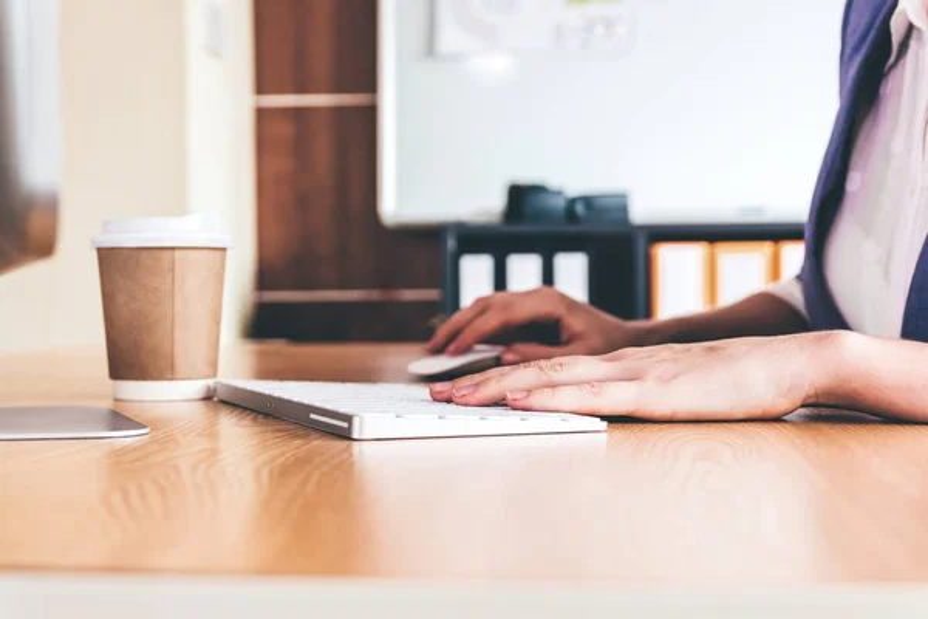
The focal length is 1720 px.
1. How far off is the white plastic lid from whoever took this picture (inches)? A rough figure will do.
Approximately 39 in.
2. How far off is point 879,350 from whoever took this picture (inches)? A rough figure will do.
Approximately 35 in.
3. How far off is the computer mouse from whoever took this picture (inches)? A rough figure will do.
Approximately 46 in.
4. How far off is the white keyboard from whoever took this picture (inches)? A rough figure will do.
Approximately 32 in.
5. How far off is the paper coffee cup from whoever took this picture (inches)? A rough figure will do.
Approximately 39 in.
